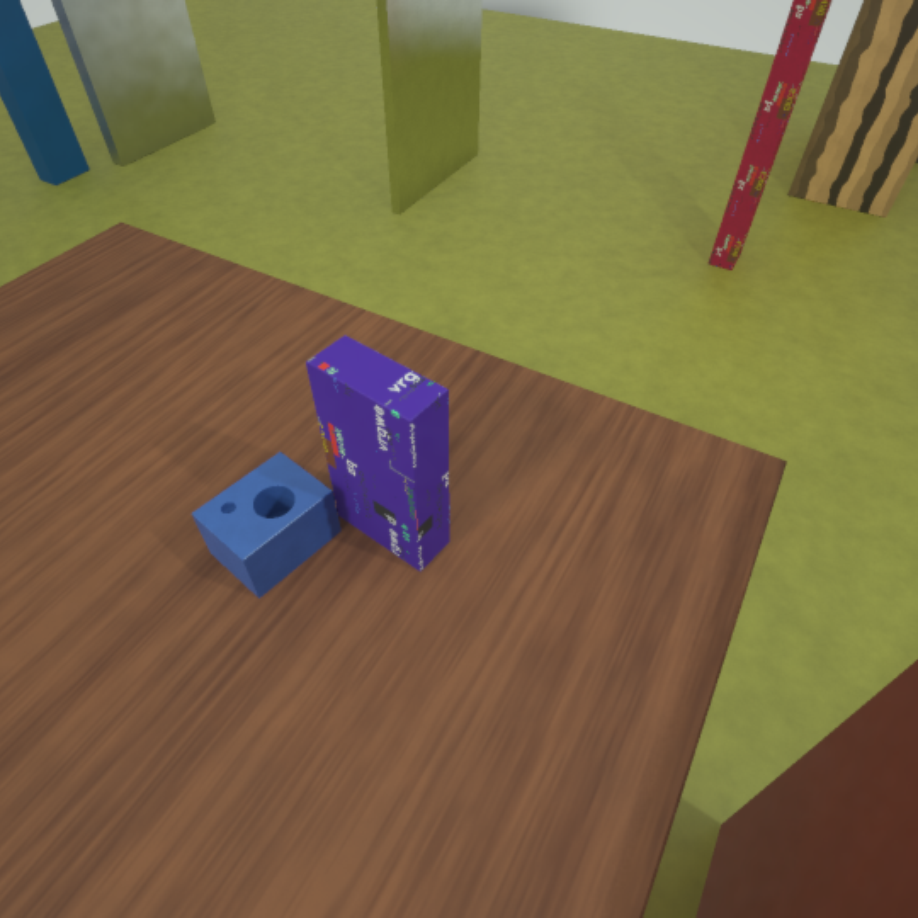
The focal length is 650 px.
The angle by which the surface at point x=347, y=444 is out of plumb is 0 degrees.
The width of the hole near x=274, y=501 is 29 mm.
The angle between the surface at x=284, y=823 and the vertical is 90 degrees.
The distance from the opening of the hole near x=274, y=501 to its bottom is 30 mm.
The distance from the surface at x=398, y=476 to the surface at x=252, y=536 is 112 mm.
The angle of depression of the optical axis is 48 degrees.
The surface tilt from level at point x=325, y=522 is 90 degrees.
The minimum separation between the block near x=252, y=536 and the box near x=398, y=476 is 9 mm.
